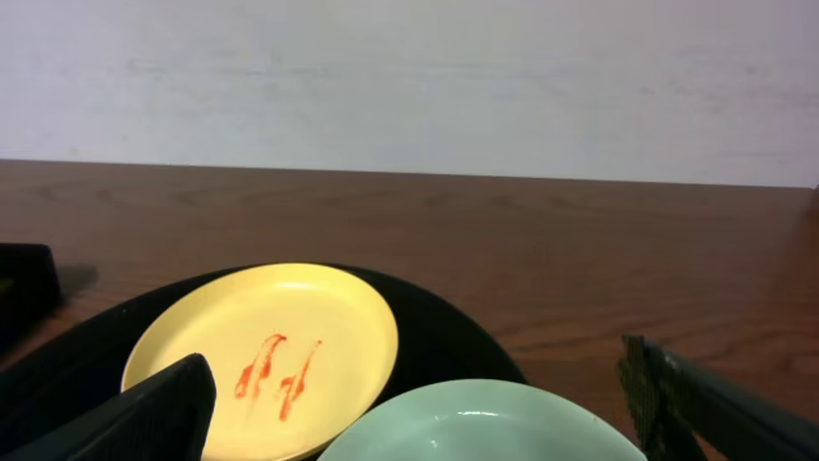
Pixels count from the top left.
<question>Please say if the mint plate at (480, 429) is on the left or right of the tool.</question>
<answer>Right</answer>
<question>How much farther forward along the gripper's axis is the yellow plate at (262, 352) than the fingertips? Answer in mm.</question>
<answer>169 millimetres</answer>
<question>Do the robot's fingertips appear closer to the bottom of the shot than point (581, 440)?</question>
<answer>No</answer>
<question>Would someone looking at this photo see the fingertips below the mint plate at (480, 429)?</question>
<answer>No</answer>
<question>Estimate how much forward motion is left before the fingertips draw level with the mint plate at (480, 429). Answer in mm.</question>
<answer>105 millimetres</answer>
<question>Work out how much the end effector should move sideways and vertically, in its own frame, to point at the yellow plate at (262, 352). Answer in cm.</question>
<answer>10.7 centimetres to the left; 14.0 centimetres down</answer>
